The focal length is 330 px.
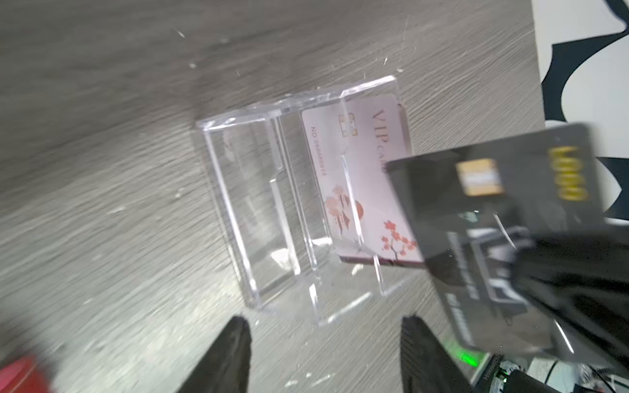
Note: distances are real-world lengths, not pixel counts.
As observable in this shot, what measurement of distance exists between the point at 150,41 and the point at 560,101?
572mm

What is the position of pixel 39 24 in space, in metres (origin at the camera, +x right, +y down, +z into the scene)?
(-0.106, -0.062, 0.120)

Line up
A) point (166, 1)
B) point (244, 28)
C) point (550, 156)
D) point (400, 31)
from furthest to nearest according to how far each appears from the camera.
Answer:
point (400, 31) → point (244, 28) → point (166, 1) → point (550, 156)

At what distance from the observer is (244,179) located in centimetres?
17.7

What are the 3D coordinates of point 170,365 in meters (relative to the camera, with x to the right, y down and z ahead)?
(-0.071, 0.077, 0.171)

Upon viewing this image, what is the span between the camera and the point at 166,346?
169mm

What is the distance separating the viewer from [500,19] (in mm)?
359

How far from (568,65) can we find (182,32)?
0.539 meters

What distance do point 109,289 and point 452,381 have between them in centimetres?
14.1

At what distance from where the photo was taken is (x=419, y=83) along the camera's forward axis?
0.890 feet

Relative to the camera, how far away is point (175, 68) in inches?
5.98

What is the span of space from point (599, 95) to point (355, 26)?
0.442 meters

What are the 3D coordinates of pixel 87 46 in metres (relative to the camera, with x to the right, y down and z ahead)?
(-0.094, -0.058, 0.130)

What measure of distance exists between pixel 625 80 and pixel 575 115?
0.235 feet

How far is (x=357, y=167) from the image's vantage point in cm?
16.9

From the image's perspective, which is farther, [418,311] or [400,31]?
[418,311]

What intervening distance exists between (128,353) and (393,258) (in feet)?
0.438

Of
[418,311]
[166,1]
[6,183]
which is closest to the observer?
[6,183]

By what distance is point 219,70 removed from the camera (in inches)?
6.50

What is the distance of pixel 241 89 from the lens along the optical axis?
0.570 ft

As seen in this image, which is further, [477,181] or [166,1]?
[166,1]

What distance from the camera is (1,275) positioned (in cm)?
12.6

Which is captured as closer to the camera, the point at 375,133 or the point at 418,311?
the point at 375,133
